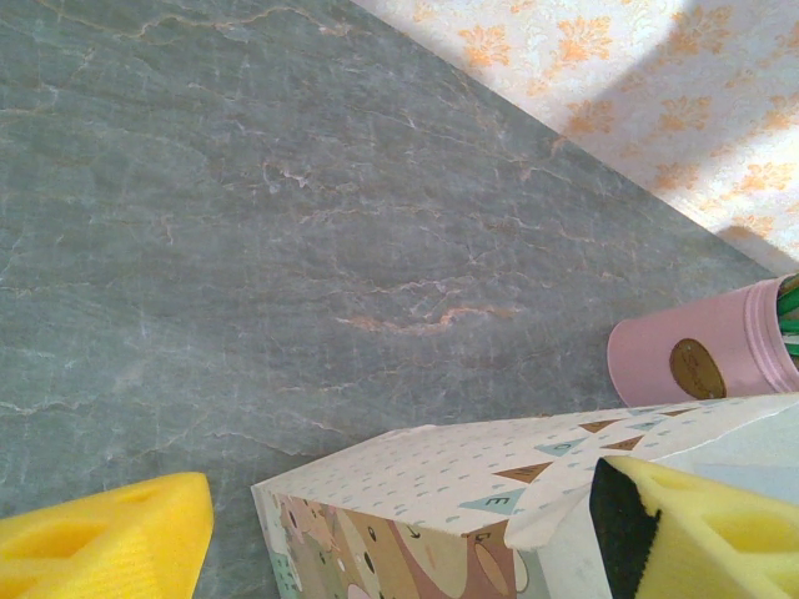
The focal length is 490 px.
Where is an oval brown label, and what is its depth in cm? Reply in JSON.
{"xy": [694, 371], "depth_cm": 41.5}
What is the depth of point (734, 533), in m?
0.07
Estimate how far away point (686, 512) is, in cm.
6.7
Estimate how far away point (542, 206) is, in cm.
51.6
